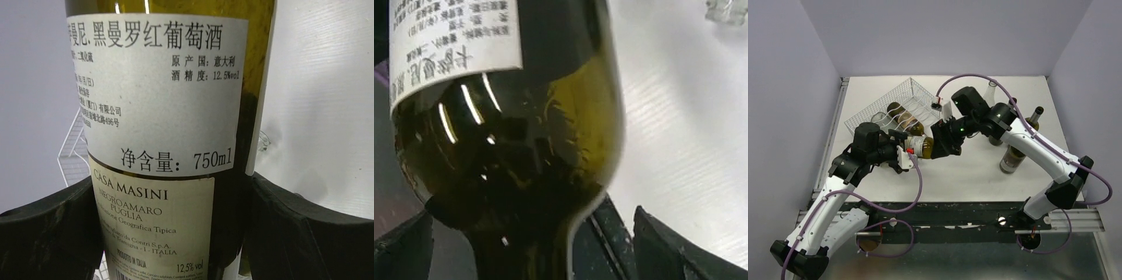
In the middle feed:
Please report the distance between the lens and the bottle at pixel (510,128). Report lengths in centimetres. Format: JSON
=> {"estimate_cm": 10.6}
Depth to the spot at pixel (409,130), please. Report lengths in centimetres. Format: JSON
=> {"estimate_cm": 11.6}
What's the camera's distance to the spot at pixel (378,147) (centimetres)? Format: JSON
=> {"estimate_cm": 57.6}
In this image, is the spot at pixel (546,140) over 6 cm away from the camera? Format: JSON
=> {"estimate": true}
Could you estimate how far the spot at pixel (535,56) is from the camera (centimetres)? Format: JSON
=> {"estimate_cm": 11.0}
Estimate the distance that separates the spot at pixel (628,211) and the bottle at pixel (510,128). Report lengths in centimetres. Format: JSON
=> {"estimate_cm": 31.9}
